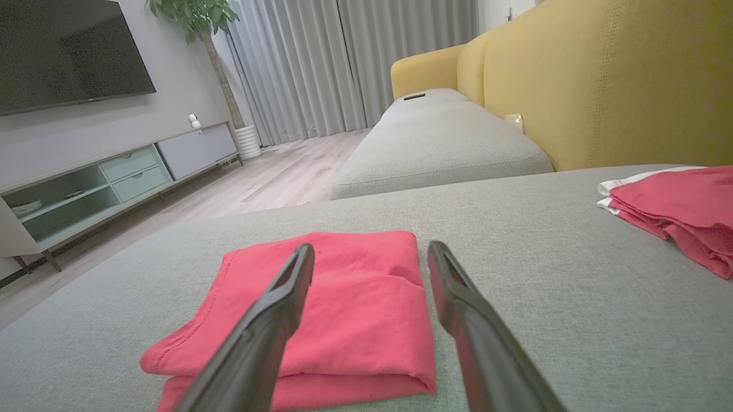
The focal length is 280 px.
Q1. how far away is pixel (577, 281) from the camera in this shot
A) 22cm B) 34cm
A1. A

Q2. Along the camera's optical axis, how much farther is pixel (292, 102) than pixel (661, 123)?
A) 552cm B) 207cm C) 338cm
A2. C

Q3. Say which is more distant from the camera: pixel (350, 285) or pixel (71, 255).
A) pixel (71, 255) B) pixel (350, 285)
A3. A

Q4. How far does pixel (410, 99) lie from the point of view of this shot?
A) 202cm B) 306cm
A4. A

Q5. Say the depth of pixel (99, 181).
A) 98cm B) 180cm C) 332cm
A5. B

